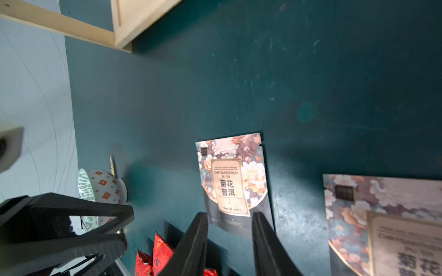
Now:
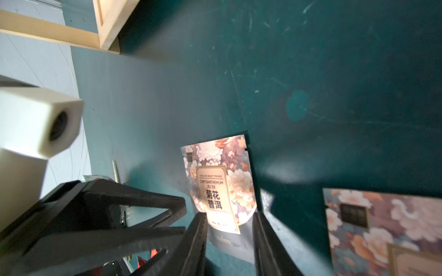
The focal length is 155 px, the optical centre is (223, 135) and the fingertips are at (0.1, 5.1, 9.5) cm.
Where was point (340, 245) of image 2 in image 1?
[333, 217]
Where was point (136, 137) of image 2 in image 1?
[141, 133]
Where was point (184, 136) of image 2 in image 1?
[197, 134]
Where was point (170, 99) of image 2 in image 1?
[185, 100]
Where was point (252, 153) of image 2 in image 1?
[266, 148]
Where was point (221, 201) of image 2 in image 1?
[235, 189]
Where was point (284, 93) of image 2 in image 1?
[296, 102]
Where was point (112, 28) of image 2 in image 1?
[133, 31]
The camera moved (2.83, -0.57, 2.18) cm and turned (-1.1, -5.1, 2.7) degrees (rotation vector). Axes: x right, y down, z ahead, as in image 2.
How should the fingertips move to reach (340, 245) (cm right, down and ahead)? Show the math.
In image 1: (333, 217)
Lens distortion: small
Without the rotation = (333, 217) rotated by (1.1, 5.1, -2.7) degrees = (358, 213)
Parallax in y = 213 - 245 = -32 px
Pixels from centre = 213 - 135 = 78 px
Depth = (focal length × move down - pixels from centre × move ahead) / parallax = (155 × (-0.57) - 78 × 2.18) / (-32) = (-88.35 - 170.04) / (-32) = -258.39 / (-32) = 8.1 cm
Right of the camera ≈ 6.1 cm
Down from the camera ≈ 5.4 cm
From the fingertips = (right, down, depth) - fingertips = (6.1, 5.4, 8.1) - (0.1, 5.1, 9.5) = (6.0, 0.3, -1.4) cm
Between the fingers? no
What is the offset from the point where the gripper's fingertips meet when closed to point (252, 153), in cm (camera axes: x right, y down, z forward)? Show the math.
In image 1: (266, 148)
Lens distortion: small
Without the rotation = (266, 148) rotated by (1.1, 5.1, -2.7) degrees = (282, 143)
Parallax in x = 282 - 252 = 30 px
Pixels from centre = 282 - 223 = 59 px
Depth = (focal length × move right - pixels from centre × move ahead) / parallax = (155 × 2.83 - 59 × 2.18) / 30 = (438.65 - 128.62) / 30 = 310.03 / 30 = 10.3 cm
Right of the camera = (x - centre x) × depth / focal length = (252 - 223) × 10.3 / 155 = 1.9 cm
Down from the camera = (y - centre y) × depth / focal length = (153 - 135) × 10.3 / 155 = 1.2 cm
From the fingertips = (right, down, depth) - fingertips = (1.9, 1.2, 10.3) - (0.1, 5.1, 9.5) = (1.8, -3.9, 0.8) cm
Between the fingers? no
